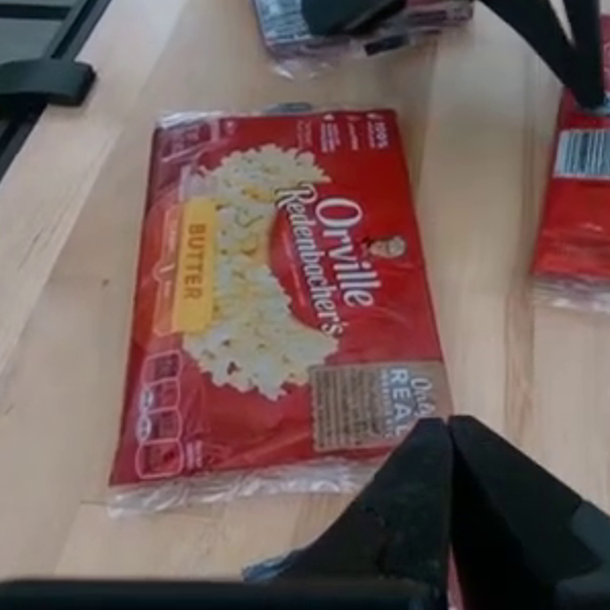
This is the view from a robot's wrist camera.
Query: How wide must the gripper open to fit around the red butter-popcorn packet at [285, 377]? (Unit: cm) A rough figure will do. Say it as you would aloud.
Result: ten centimetres
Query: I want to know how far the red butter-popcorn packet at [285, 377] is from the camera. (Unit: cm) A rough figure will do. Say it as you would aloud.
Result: twenty-one centimetres
